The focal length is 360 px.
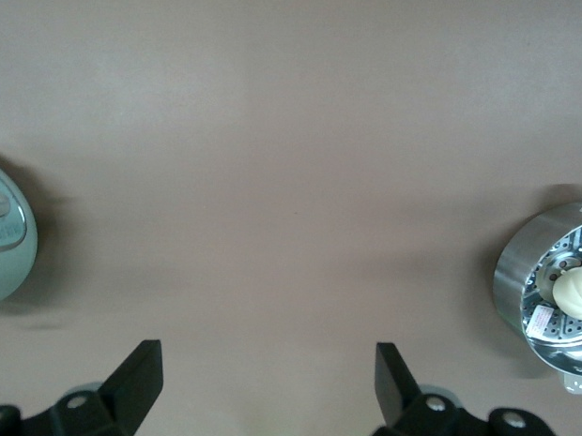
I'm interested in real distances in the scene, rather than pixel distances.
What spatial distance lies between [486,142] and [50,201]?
648 mm

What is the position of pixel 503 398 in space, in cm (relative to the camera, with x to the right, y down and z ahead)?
(35.9, 30.4, 60.0)

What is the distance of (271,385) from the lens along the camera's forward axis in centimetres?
60.8

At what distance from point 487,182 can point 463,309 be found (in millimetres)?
203

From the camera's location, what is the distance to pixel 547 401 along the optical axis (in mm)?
599

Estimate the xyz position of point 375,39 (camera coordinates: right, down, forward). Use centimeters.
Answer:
(11.4, -23.9, 48.3)

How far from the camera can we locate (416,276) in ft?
1.826

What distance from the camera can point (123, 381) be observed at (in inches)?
4.64

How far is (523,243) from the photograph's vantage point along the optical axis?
0.502 m

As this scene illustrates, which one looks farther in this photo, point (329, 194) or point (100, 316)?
point (100, 316)

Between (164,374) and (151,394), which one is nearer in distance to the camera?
(151,394)

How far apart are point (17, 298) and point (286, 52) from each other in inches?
22.50

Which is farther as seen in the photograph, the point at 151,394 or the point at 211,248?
the point at 211,248

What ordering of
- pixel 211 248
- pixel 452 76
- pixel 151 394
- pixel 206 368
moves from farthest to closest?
pixel 206 368
pixel 211 248
pixel 452 76
pixel 151 394

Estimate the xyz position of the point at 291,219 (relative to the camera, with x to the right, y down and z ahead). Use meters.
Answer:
(0.001, 0.003, 0.542)

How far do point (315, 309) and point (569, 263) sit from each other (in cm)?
39.0

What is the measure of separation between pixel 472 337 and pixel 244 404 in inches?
15.58

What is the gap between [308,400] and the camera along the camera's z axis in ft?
2.010

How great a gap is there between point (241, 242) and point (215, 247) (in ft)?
0.135

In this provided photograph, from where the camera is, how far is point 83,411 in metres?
0.102

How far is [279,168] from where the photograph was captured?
52.6cm

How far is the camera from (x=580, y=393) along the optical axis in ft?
1.914

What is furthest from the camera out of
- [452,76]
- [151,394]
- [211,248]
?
[211,248]
